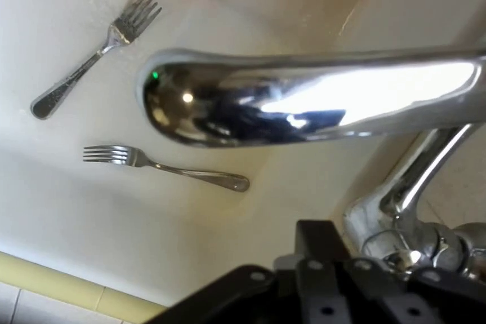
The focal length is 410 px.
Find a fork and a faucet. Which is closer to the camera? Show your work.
Fork: at (111, 154), depth ≈ 52.7 cm
Faucet: at (223, 102), depth ≈ 11.8 cm
Depths: 11.8 < 52.7
Closer to the camera: faucet
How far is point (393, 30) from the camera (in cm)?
39.6
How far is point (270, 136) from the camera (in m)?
0.125
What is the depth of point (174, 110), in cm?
11.9
